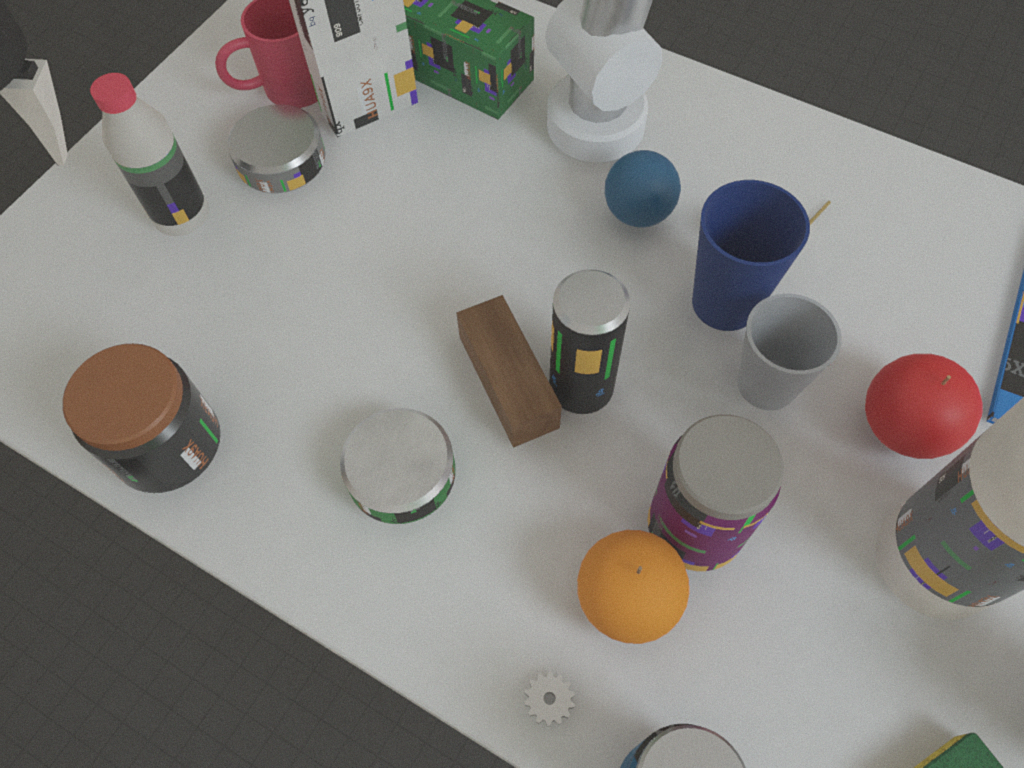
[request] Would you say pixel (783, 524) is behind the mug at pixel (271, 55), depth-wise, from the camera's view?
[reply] no
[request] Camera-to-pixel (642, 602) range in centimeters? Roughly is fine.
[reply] It's about 56 cm away.
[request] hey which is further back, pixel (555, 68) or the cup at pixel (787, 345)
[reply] I think pixel (555, 68).
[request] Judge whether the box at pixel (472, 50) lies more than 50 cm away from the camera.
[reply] yes
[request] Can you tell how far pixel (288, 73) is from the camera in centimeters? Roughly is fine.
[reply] Approximately 82 cm.
